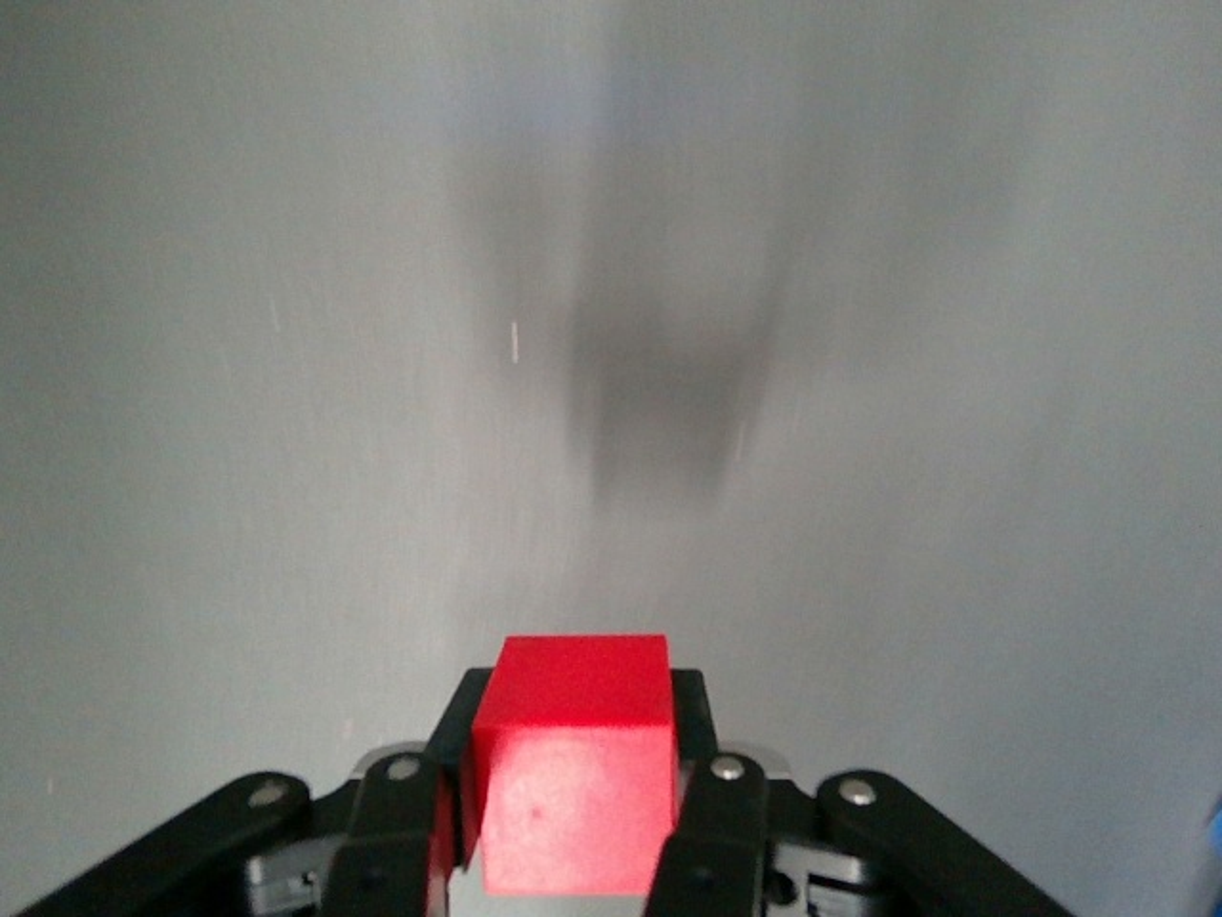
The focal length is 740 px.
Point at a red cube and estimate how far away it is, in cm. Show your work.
Pixel: (573, 782)
Opposite edges: (472, 766), (678, 766)
Span in pixels = 678 − 472 = 206 px
Real span ≈ 3.6 cm
Distance = focal length × real span ÷ span in pixels = 740 × 3.6 ÷ 206 = 12.9 cm
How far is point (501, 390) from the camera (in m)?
0.204
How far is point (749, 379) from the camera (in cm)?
20.6
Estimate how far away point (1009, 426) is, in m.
0.215
